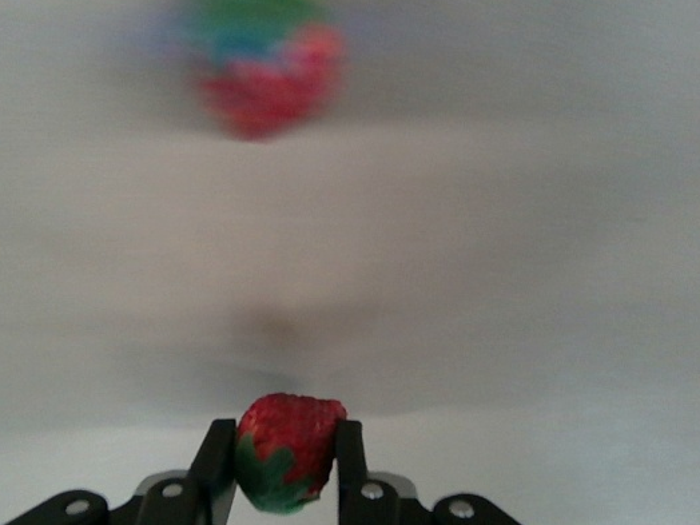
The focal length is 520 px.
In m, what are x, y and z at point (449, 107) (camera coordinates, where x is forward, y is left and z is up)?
(0.137, -0.026, 0.041)

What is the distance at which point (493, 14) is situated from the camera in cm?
12.7

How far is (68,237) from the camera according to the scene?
0.14 meters

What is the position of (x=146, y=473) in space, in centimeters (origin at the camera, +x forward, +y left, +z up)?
(19.4, 7.9, -8.1)

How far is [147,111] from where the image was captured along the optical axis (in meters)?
0.13

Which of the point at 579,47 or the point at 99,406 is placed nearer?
the point at 579,47

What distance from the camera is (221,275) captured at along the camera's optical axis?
0.15 m

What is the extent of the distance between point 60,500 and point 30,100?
9.3 cm

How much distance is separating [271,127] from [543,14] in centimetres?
7.3

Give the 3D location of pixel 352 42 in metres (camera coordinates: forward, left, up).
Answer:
(0.125, 0.000, 0.054)

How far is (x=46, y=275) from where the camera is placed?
0.15m

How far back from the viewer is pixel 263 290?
0.520 ft

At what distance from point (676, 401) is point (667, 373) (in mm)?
18

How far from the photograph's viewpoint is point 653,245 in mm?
169

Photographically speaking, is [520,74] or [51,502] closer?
[51,502]

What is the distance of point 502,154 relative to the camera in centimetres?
14.6

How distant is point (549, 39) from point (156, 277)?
0.410 feet

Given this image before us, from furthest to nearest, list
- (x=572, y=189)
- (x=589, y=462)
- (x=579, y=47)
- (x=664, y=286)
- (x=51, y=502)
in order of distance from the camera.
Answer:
(x=589, y=462), (x=664, y=286), (x=572, y=189), (x=579, y=47), (x=51, y=502)

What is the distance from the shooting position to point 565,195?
0.510 feet

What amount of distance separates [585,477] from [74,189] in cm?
23.1

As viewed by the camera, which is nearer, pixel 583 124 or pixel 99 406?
pixel 583 124

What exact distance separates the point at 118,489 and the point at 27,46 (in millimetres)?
163

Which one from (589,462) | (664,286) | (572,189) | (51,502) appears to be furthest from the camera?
(589,462)
